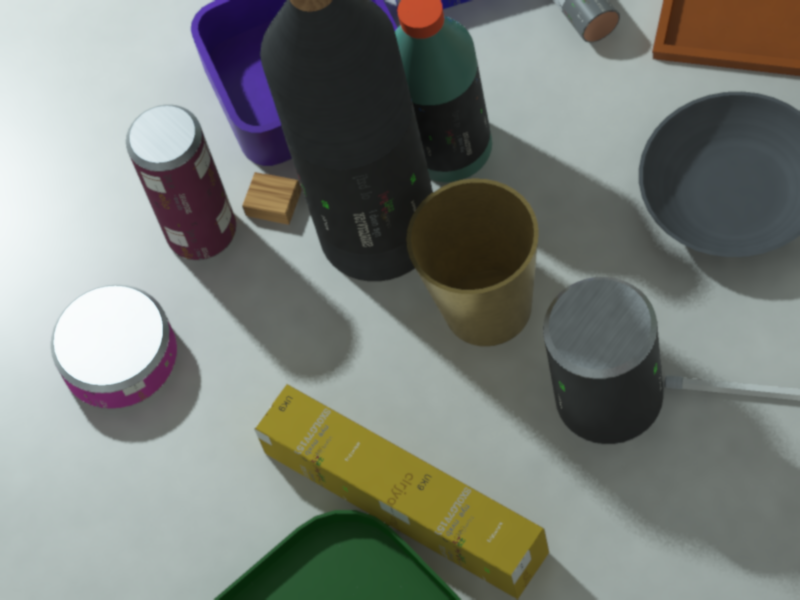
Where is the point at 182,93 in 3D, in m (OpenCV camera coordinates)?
(-0.164, -0.155, 1.876)

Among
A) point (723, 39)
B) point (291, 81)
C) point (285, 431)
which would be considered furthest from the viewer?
point (723, 39)

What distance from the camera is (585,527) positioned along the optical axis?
1.666m

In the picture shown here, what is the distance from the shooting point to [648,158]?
1.766 m

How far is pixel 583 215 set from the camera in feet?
5.839

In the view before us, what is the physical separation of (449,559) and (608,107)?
0.369 m

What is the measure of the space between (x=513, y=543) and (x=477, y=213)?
0.237m

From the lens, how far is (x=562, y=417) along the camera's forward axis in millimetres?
1693

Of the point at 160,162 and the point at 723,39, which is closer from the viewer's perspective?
the point at 160,162

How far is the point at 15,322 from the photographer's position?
1.800m

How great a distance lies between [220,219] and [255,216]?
4.6 cm

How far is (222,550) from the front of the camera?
5.557ft

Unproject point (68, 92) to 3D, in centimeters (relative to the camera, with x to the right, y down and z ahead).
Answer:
(-25.1, -15.7, 189.0)

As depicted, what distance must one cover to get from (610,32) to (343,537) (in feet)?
1.441

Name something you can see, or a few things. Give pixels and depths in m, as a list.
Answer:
- block [271,198]: 1.802 m

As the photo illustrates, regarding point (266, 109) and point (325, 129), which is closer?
point (325, 129)

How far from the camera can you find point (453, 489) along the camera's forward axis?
1646 mm

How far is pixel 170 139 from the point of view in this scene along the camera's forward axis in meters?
1.696
